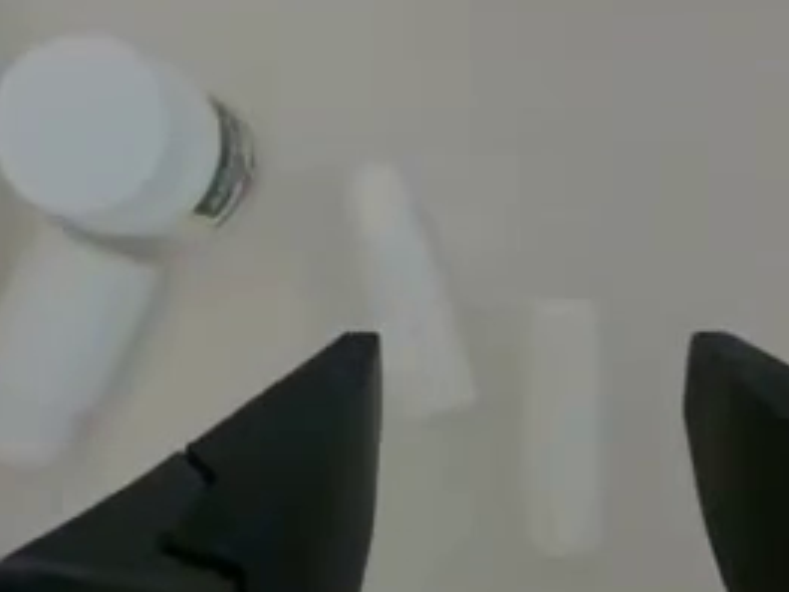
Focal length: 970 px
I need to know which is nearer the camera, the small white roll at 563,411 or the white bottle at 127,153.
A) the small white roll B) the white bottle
B)

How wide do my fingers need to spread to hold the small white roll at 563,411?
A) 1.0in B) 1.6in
A)

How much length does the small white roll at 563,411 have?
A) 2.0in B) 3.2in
B)

